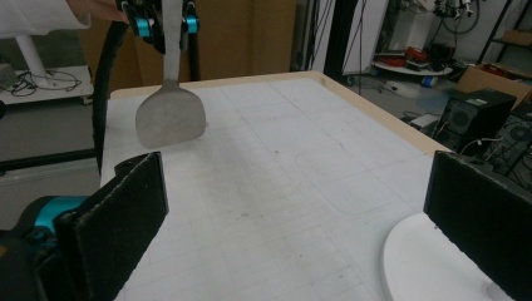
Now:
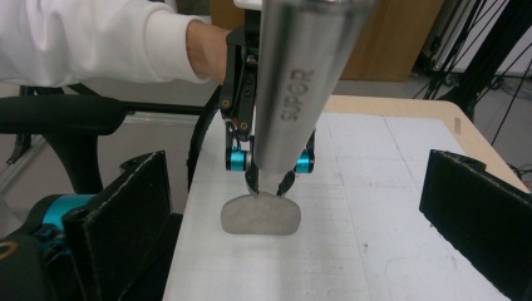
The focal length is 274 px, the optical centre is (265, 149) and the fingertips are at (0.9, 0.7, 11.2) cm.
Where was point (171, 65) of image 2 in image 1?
[47, 7]
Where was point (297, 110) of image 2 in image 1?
out of view
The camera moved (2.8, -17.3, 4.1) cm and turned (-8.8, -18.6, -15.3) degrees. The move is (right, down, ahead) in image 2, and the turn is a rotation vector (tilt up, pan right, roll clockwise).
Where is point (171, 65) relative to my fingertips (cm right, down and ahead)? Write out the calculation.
In image 1: (47, 7)
Lens distortion: small
Without the rotation = (47, 7) rotated by (8.8, 18.6, 15.3) degrees = (196, -62)
Disparity in y = -62 - 65 = -127 px
Pixels from centre = -62 - 149 = -211 px
Depth = (focal length · move down - pixels from centre · move ahead) / disparity = (274 · (-17.3) - (-211) · 4.1) / (-127) = (-4740.2 - (-865.1)) / (-127) = -3875.1 / (-127) = 30.5 cm
Right of the camera ≈ -10.7 cm
Down from the camera ≈ -9.5 cm
Offset = (right, down, depth) - fingertips = (-10.7, -9.5, 30.5) - (0.9, 0.7, 11.2) = (-11.6, -10.2, 19.3) cm
Between the fingers? no
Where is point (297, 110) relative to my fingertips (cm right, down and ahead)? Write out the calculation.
In image 1: out of view, so can't triangulate
Depth ≈ 10.5 cm
Right of the camera = (x - centre x) · depth / focal length = (297 - 265) · 10.5 / 274 = 1.2 cm
Down from the camera = (y - centre y) · depth / focal length = (110 - 149) · 10.5 / 274 = -1.5 cm
Offset = (right, down, depth) - fingertips = (1.2, -1.5, 10.5) - (0.9, 0.7, 11.2) = (0.3, -2.2, -0.7) cm
Between the fingers? no
